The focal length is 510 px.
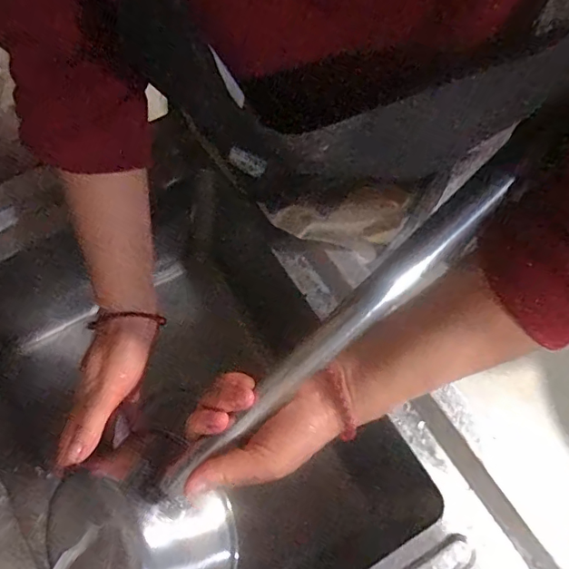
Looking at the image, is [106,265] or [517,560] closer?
[106,265]

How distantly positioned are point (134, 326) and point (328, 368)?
14.4 centimetres

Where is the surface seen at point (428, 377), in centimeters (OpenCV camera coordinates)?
(9.1, 6.3, 33.9)

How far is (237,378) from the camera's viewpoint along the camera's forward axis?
1.121ft

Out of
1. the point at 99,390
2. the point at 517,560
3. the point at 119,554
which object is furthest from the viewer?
the point at 517,560

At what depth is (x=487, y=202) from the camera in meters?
0.339

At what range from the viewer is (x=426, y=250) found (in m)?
0.340

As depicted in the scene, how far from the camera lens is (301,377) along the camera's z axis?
1.110ft

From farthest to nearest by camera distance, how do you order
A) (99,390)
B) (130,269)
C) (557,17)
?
1. (130,269)
2. (99,390)
3. (557,17)

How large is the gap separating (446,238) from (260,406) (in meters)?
0.160

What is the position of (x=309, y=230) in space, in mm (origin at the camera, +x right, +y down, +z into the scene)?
(21, -49, 515)

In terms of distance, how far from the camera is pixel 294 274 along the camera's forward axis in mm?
512

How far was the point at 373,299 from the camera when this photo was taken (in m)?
0.342

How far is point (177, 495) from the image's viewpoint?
1.112 feet

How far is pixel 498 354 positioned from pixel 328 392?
107 millimetres

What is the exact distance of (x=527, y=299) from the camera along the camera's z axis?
0.319 m

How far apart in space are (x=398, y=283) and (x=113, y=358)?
20.3 cm

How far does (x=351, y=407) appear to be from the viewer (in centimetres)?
34.3

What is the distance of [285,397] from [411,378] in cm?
8.2

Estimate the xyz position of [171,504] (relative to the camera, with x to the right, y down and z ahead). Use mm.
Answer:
(-80, 157, 337)

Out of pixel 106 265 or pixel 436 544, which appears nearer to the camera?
pixel 106 265

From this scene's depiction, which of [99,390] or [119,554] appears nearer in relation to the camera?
[119,554]

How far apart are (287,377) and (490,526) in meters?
0.237
